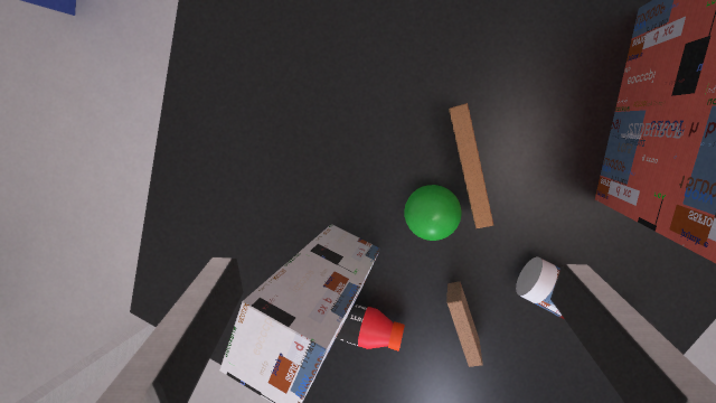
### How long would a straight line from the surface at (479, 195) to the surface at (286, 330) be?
About 0.192 m.

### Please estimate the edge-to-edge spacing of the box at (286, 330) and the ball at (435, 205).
About 0.053 m.

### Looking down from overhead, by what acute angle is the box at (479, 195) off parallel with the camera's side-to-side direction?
About 74°.

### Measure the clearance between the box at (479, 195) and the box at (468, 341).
About 0.083 m.

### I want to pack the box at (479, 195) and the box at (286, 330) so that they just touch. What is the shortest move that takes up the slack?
About 0.112 m.

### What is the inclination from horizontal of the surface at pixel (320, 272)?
About 90°.

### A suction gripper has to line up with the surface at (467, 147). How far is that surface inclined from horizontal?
About 0°.

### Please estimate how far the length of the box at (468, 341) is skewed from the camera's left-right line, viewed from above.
About 70°.

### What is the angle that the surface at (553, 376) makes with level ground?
About 0°.

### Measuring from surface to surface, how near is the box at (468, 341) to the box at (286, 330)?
About 0.086 m.

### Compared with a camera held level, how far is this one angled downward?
About 70°.

